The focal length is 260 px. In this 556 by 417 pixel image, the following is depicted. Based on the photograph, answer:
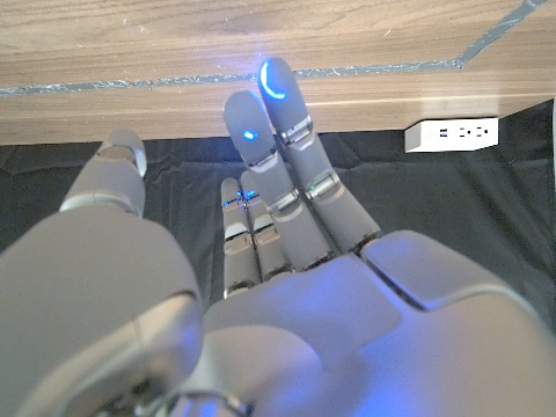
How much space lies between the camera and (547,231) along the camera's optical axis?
0.484 metres

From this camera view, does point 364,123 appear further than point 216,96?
Yes

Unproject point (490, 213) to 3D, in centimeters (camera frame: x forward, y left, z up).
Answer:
(52.0, -41.8, -1.0)

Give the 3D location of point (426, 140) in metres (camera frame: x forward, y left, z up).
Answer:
(0.491, -0.276, 0.115)

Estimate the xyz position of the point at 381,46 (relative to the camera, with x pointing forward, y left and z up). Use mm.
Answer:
(254, -99, 142)

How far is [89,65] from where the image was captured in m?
0.268

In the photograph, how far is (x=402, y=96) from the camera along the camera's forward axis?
37.6 cm

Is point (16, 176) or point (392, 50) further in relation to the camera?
point (16, 176)

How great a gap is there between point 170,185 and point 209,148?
0.377ft

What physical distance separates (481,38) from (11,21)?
1.311 feet

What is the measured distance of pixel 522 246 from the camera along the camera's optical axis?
499 mm

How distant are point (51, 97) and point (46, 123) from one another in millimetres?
137

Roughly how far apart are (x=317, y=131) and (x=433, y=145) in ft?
0.722

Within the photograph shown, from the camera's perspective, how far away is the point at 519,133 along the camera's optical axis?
1.632ft

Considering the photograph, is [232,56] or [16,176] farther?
[16,176]

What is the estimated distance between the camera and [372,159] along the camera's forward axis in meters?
0.554

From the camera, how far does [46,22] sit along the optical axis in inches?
8.10

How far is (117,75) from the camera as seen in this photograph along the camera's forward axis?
292 millimetres

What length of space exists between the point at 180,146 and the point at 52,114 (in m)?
0.220

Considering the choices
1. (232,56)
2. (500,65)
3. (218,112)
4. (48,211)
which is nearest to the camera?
(232,56)

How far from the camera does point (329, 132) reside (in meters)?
0.555

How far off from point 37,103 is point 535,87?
2.251 feet

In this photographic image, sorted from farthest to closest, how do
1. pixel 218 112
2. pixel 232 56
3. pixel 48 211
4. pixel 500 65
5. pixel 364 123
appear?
pixel 48 211 > pixel 364 123 > pixel 218 112 > pixel 500 65 > pixel 232 56
